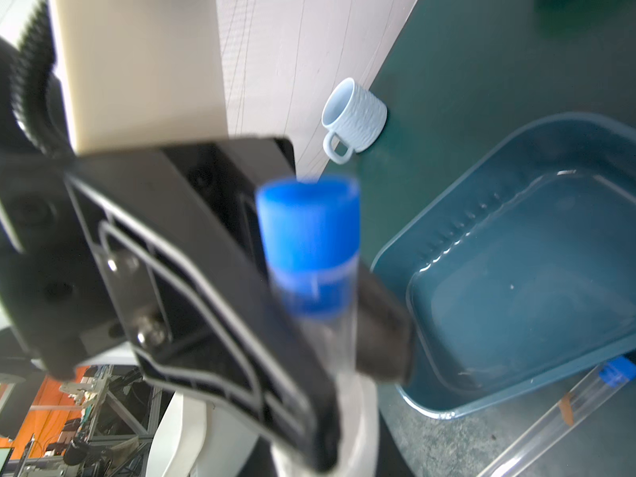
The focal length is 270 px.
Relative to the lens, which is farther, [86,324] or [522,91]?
[522,91]

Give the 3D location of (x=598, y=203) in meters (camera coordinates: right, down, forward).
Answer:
(0.236, -0.028, 0.223)

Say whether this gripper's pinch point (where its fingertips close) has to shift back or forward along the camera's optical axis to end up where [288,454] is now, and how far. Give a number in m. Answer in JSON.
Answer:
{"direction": "back", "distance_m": 0.048}

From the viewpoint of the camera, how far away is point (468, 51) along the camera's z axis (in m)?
0.39

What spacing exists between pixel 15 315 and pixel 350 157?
52.9 cm

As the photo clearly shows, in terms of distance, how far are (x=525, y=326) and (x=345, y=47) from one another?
0.56 metres

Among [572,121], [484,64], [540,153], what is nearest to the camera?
[572,121]

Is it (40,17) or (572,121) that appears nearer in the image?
(40,17)

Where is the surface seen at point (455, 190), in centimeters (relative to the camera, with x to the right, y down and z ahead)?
(13.6, -4.5, 26.4)

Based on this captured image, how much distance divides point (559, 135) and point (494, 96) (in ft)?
0.45

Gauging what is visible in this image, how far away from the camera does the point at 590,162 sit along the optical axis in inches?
8.97

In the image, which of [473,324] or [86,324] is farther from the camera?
[473,324]

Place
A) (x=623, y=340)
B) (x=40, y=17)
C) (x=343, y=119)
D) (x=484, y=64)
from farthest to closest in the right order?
(x=343, y=119)
(x=484, y=64)
(x=623, y=340)
(x=40, y=17)

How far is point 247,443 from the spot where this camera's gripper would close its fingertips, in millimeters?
531

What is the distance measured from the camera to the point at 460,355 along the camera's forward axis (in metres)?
0.27

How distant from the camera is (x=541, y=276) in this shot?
0.780 feet

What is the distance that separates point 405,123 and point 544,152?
243 millimetres

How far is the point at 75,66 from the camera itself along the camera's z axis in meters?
0.07

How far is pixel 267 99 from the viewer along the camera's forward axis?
1.794 ft

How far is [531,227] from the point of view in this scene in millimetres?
256

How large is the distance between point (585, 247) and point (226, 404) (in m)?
0.29

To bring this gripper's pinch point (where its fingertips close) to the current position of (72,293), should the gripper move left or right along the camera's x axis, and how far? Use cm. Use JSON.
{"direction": "left", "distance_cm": 8.1}

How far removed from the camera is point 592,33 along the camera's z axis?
269 mm

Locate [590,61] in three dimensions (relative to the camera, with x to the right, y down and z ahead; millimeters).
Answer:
(274, -167, 264)

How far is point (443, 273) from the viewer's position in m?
0.31

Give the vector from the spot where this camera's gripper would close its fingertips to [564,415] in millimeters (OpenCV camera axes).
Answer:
(180, 76, 107)
